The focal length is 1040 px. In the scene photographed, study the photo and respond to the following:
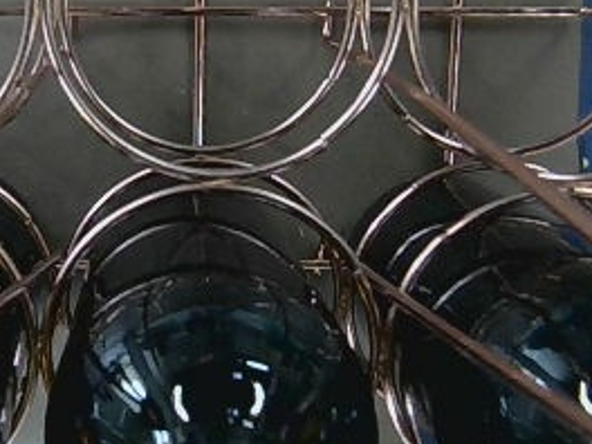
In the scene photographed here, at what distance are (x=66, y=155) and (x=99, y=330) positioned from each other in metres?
0.149

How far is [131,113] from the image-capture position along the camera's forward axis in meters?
0.359

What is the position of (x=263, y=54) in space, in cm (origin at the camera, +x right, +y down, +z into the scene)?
(-1.1, -5.7, 36.1)

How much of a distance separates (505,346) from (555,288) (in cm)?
1.6

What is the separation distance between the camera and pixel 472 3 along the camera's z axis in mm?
368

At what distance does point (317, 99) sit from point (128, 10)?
0.079m

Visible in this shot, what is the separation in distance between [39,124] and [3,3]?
4.2cm

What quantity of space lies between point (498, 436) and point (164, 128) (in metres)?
0.179

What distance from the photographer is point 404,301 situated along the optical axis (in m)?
0.268

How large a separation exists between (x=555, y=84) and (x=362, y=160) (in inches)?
2.77

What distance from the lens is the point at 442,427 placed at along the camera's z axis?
0.241 meters

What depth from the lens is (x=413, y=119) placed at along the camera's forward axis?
0.367 meters

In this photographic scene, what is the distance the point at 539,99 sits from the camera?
377mm

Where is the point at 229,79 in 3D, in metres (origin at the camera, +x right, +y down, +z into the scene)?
(-0.023, -0.049, 0.361)

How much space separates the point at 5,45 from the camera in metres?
0.349

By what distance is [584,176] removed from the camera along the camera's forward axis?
0.376 metres

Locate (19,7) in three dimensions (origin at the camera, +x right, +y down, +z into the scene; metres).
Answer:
(-0.093, -0.073, 0.347)

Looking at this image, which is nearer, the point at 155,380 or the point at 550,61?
the point at 155,380

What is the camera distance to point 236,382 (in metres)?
0.201
